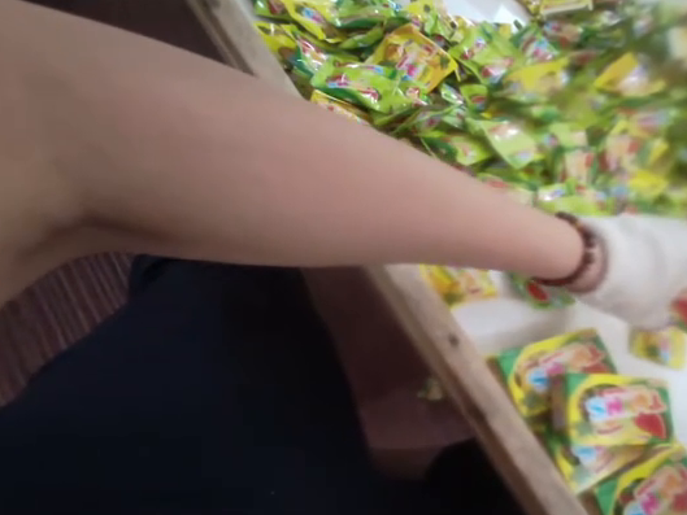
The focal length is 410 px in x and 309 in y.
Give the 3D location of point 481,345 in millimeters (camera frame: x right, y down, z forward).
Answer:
(89, 79, 265)

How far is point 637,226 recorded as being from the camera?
206 millimetres

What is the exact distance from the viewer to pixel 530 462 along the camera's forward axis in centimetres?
21.0

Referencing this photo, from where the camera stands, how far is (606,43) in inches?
16.49

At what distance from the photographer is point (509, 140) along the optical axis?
31.4 cm

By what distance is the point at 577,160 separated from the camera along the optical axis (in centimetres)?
31.6

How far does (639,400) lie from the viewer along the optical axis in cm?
22.2

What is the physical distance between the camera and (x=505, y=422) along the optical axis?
0.221m

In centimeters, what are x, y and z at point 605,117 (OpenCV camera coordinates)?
(22.9, -17.3, 32.3)

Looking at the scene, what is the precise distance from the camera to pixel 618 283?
7.62 inches

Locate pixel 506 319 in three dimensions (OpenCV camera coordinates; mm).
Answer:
(113, 60, 277)

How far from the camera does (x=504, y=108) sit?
34.0 cm
